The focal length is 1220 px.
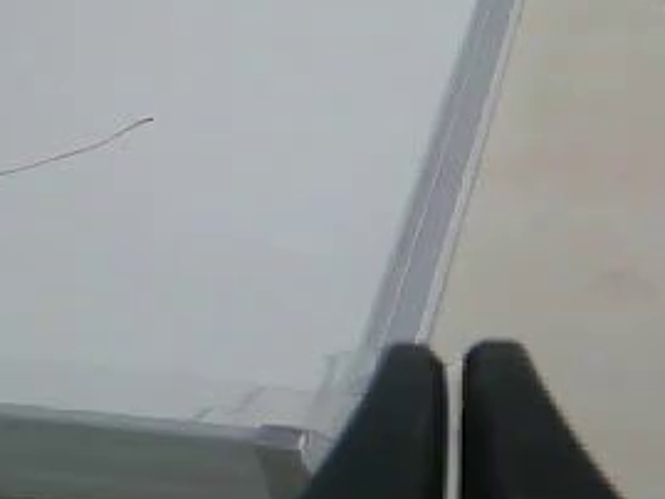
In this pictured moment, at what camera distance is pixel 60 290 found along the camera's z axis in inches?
15.70

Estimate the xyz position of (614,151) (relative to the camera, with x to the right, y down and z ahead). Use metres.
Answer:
(0.094, -0.032, 0.401)

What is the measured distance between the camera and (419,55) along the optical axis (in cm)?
46.0

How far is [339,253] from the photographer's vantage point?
386 millimetres

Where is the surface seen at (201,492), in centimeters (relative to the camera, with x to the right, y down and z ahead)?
(-3.3, 6.1, 32.9)

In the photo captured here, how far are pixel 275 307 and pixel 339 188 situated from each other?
54 mm

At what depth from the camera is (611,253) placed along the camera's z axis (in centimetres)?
36.6

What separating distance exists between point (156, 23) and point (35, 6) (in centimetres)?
6.3

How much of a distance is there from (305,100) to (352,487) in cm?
36.8

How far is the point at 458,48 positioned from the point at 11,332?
7.43 inches

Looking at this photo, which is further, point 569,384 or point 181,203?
point 181,203

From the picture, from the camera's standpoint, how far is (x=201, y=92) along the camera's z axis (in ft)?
1.532

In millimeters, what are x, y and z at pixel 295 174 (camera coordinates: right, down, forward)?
(-13, -26, 420)

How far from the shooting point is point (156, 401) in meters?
0.358

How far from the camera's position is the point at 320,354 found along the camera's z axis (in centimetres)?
35.6

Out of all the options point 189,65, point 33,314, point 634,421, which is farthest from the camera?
point 189,65

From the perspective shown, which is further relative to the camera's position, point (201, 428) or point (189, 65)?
point (189, 65)

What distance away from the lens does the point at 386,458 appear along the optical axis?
0.094 meters

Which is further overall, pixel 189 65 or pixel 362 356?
pixel 189 65

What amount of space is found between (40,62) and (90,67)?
0.023m

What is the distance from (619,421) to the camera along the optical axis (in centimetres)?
32.2

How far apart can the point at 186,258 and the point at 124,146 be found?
7.0 centimetres

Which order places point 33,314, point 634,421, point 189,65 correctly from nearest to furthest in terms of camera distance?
point 634,421
point 33,314
point 189,65
